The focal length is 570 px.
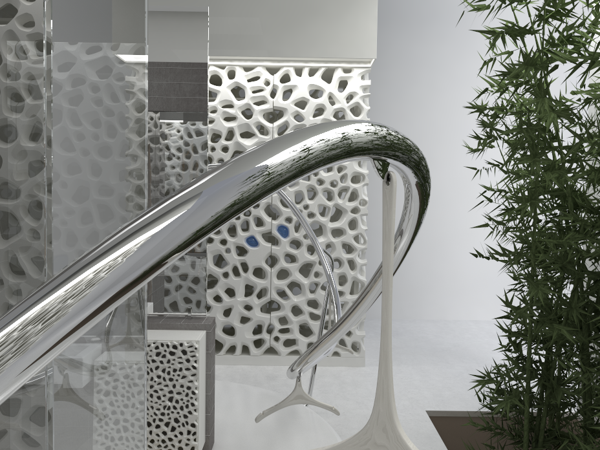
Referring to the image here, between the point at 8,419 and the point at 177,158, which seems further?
the point at 177,158

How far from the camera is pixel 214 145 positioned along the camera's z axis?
232 inches

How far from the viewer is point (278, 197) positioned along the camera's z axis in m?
5.93

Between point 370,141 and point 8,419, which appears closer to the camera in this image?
point 370,141

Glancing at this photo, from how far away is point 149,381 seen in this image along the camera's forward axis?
337cm

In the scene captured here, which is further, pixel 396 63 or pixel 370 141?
pixel 396 63

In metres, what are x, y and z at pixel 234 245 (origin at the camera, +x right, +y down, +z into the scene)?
(-0.69, 0.21, 6.00)

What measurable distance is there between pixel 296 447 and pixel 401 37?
6.10 m

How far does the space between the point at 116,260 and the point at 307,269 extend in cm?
643

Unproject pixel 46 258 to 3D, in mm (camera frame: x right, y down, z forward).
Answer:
(-568, 76, 1287)

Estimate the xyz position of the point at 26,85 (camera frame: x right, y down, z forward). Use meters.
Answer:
(-0.60, -0.31, 1.26)

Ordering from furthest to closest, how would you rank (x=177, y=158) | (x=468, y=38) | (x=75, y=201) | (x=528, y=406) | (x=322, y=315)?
(x=468, y=38), (x=322, y=315), (x=177, y=158), (x=528, y=406), (x=75, y=201)

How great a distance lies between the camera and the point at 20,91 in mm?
1261

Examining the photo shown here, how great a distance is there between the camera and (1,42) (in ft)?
4.12

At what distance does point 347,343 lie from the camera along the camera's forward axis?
6.03 meters

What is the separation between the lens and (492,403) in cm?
343

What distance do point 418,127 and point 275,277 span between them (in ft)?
11.4

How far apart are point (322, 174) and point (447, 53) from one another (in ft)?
11.2

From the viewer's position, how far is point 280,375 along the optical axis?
18.7 feet

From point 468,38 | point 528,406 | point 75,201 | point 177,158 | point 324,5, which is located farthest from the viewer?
point 468,38

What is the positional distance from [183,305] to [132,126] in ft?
6.77

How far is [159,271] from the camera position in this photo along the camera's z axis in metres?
0.56

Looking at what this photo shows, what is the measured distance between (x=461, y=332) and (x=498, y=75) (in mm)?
5146
